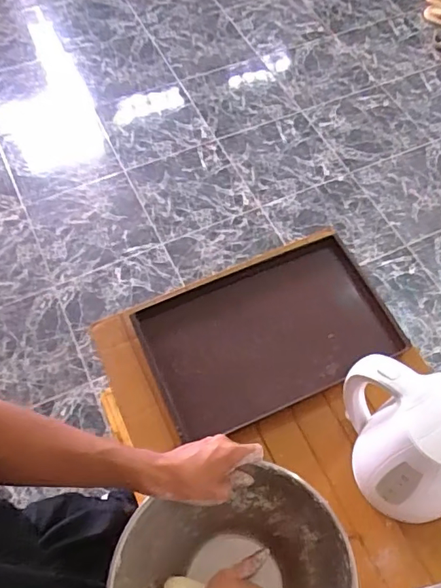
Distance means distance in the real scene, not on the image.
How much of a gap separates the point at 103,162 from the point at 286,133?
0.742m

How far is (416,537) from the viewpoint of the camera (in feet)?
2.015

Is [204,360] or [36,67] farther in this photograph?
[36,67]

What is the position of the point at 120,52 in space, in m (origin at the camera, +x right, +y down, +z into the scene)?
(-0.420, -1.027, 2.314)

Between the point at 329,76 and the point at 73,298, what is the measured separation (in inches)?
56.91

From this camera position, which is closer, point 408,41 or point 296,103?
point 296,103

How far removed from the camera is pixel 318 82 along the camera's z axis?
220.3 cm

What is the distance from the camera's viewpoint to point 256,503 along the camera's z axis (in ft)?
2.041

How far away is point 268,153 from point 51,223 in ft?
2.816

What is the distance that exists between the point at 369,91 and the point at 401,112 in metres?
0.184

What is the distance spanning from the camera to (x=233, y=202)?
1901 millimetres

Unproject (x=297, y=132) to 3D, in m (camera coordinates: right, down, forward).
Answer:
(0.316, -0.645, 2.076)

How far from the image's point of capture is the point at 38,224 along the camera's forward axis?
189.5cm

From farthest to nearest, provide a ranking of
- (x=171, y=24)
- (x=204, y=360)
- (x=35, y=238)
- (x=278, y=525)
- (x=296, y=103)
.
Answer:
1. (x=171, y=24)
2. (x=296, y=103)
3. (x=35, y=238)
4. (x=204, y=360)
5. (x=278, y=525)

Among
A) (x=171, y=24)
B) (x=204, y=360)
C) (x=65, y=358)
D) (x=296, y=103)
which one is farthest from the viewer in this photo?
(x=171, y=24)

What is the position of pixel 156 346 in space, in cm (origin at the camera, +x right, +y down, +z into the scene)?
(-9.6, 8.1, 77.8)

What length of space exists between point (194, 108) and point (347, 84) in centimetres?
67.6

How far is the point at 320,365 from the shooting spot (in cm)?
74.8

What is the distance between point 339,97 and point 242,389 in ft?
5.926

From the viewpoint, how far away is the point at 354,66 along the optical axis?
2276 mm

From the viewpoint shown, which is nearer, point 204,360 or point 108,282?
point 204,360

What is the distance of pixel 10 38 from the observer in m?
2.321

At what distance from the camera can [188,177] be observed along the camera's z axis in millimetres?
1967
